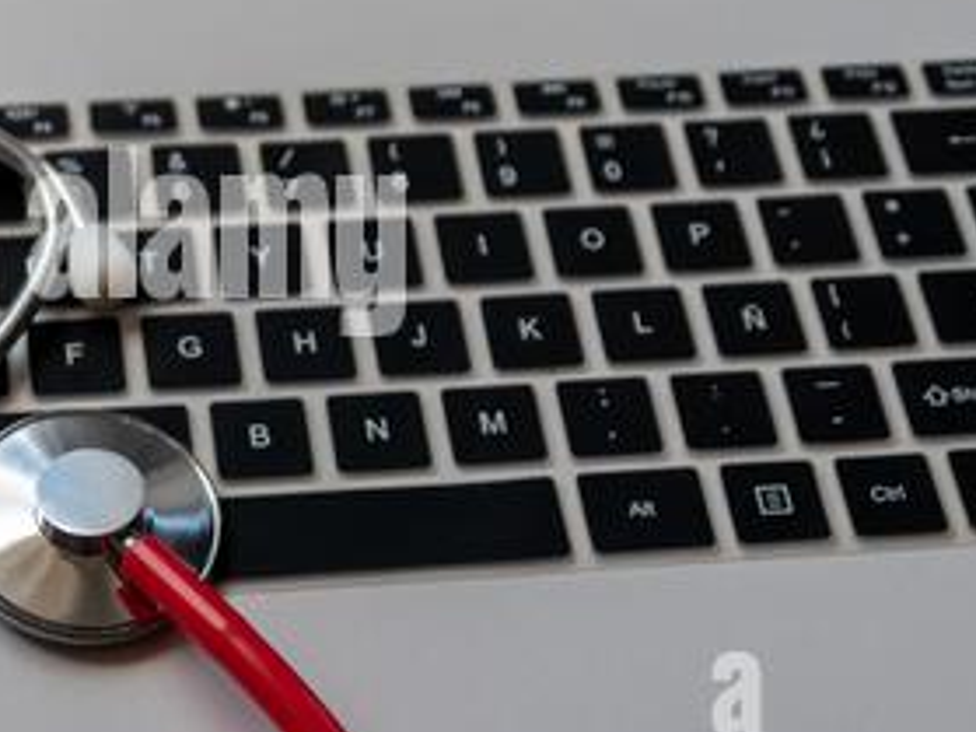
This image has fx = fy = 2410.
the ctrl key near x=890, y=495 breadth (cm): 1.4
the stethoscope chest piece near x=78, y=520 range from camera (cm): 37.8
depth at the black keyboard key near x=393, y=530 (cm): 39.0
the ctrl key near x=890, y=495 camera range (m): 0.397
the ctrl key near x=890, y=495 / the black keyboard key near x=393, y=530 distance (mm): 83
